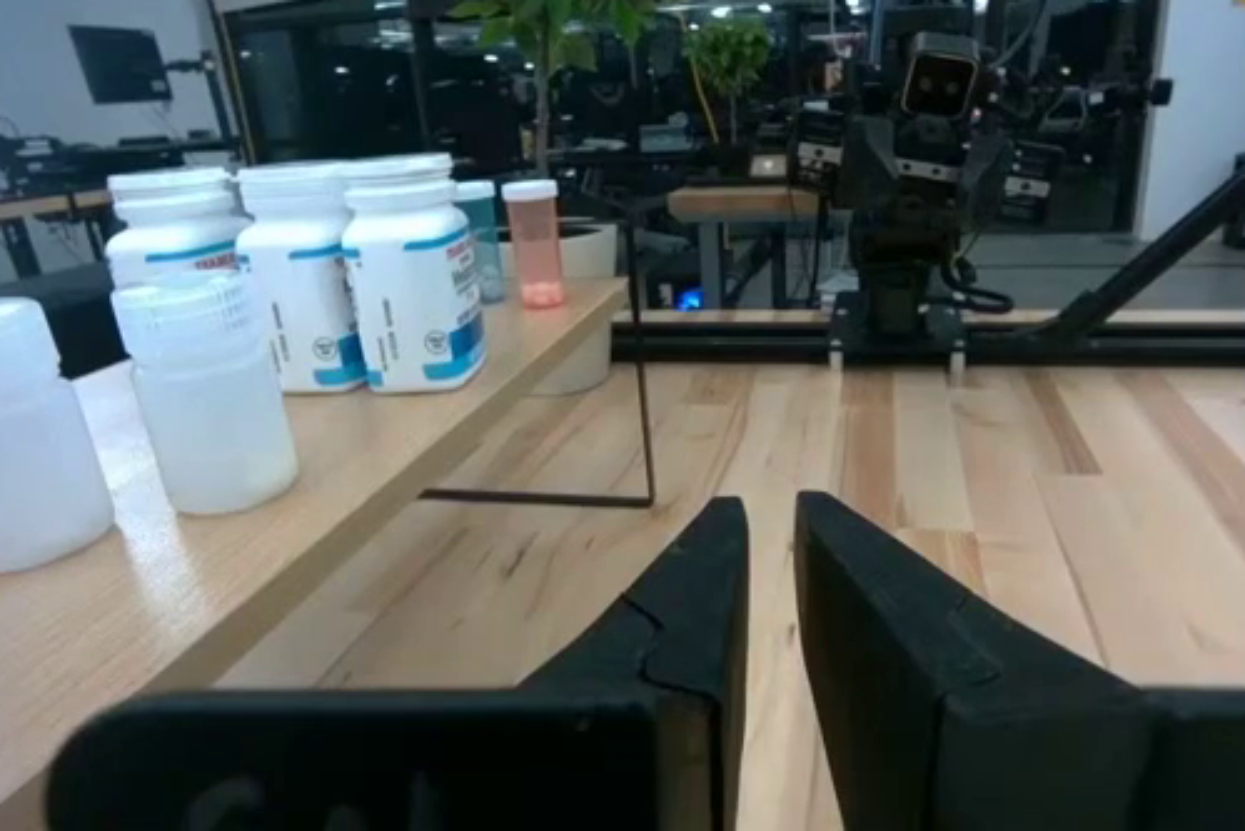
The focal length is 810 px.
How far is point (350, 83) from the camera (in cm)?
407.6
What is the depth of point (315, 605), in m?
0.436
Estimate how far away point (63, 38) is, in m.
3.512
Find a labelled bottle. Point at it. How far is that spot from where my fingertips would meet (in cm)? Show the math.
Where the fingertips would meet: pixel (766, 532), depth ~ 11.0 cm
Labelled bottle: pixel (288, 248), depth ~ 28.4 cm
Forward = object depth - fingertip depth = 28.4 - 11.0 = 17.4 cm
Right of the fingertips ~ -15.2 cm
Down from the fingertips ~ -6.9 cm
Distance = sqrt(forward**2 + right**2 + down**2) = sqrt(17.4**2 + (-15.2)**2 + (-6.9)**2) = 24.1 cm
